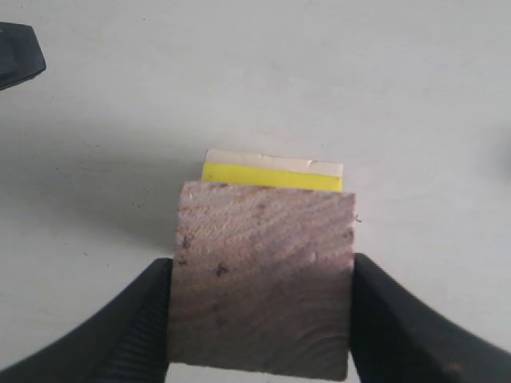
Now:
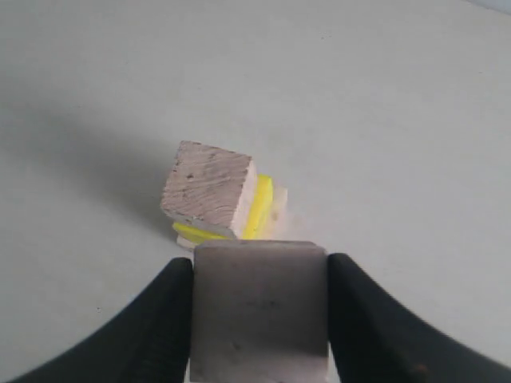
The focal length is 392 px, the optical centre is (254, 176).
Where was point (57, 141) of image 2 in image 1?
out of view
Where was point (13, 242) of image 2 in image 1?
out of view
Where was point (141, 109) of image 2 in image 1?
[70, 84]
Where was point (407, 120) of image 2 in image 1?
out of view
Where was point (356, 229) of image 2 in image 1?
[430, 174]
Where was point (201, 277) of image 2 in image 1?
moved
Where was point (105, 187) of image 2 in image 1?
[63, 215]
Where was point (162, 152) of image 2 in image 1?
[125, 141]
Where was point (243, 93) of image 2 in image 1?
[213, 17]
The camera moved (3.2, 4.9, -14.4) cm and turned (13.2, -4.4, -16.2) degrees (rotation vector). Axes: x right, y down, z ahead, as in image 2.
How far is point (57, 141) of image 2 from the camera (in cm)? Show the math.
Same point in image 1: out of view, so can't triangulate
Depth ~ 47.7 cm
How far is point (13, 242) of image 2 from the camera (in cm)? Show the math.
Same point in image 1: out of view, so can't triangulate
Depth ~ 44.3 cm
